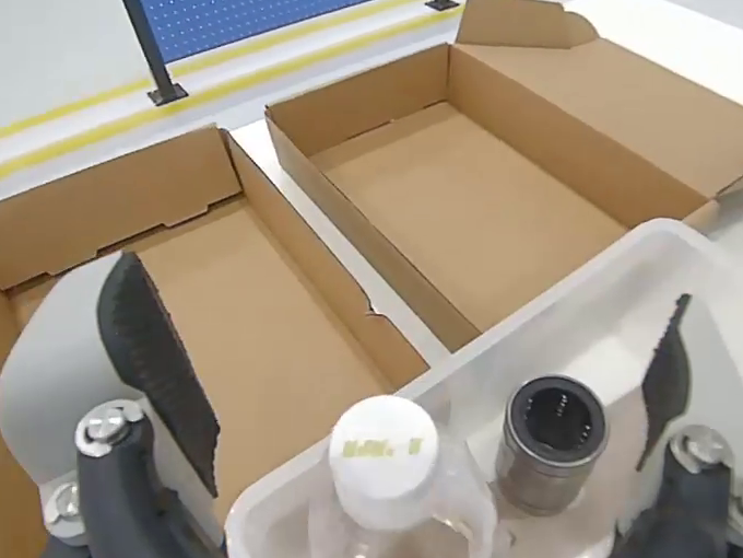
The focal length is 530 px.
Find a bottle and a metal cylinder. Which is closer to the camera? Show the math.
Bottle: at (404, 510), depth ≈ 13.0 cm
Metal cylinder: at (555, 421), depth ≈ 27.9 cm
Compare the depths: 13.0 < 27.9
Answer: bottle
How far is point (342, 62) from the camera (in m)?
2.392
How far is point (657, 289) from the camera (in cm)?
33.6
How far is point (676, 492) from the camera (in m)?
0.080
